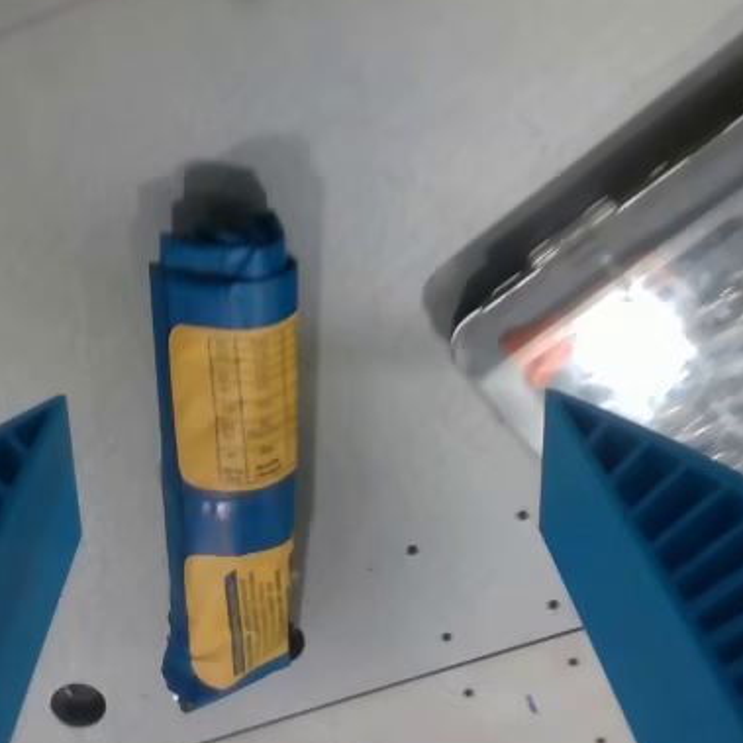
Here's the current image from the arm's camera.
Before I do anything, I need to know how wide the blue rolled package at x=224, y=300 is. 1.5in
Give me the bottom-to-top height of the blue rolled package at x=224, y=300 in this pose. 1.2in
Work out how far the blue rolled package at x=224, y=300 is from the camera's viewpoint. 11.8in
